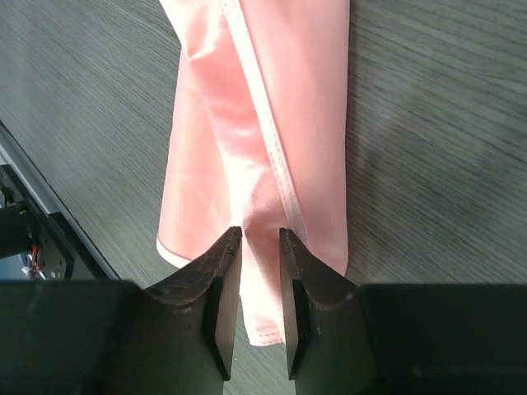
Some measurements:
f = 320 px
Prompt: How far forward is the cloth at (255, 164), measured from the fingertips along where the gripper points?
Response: about 23 mm

